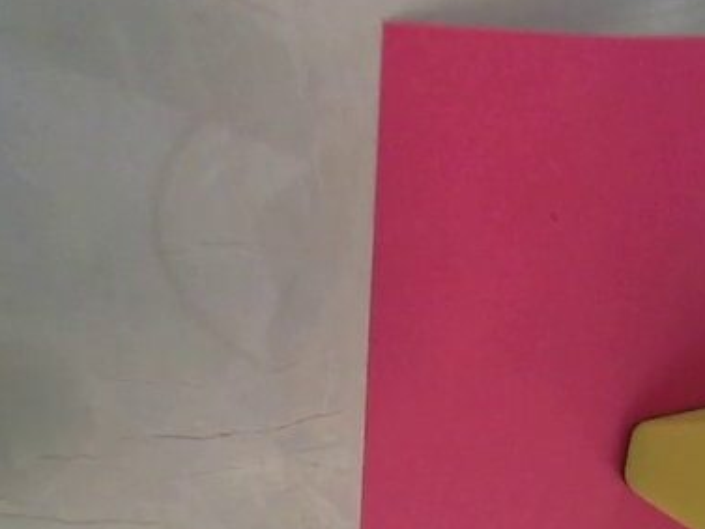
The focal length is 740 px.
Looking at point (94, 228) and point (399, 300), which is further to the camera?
point (399, 300)

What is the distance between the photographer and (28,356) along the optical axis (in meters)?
0.11

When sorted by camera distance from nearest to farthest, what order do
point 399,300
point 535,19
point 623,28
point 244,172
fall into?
point 244,172 < point 399,300 < point 535,19 < point 623,28

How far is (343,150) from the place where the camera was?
146 mm

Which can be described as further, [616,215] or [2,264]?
[616,215]

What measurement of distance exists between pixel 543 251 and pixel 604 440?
0.04 meters

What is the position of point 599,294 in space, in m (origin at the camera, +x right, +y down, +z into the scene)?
(0.052, 0.007, 0.158)

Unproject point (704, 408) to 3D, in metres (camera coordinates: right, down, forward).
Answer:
(0.077, 0.032, 0.162)

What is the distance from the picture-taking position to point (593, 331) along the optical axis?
15.8cm

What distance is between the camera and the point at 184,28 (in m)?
0.12

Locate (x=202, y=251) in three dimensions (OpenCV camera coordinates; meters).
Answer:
(-0.026, -0.002, 0.126)

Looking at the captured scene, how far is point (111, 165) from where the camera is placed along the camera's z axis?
114 mm

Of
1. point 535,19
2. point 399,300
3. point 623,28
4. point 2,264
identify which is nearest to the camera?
point 2,264

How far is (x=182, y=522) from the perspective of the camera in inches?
4.95

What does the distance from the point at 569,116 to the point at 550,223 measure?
0.02 metres

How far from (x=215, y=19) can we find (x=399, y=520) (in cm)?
10.7

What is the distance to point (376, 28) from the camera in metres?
0.15

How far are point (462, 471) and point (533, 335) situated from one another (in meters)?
0.03

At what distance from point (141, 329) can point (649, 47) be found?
4.58 inches

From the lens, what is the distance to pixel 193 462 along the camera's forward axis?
127 mm

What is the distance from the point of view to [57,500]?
110 millimetres

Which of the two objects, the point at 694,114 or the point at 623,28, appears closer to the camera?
the point at 694,114

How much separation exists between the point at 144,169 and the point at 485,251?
0.07 metres
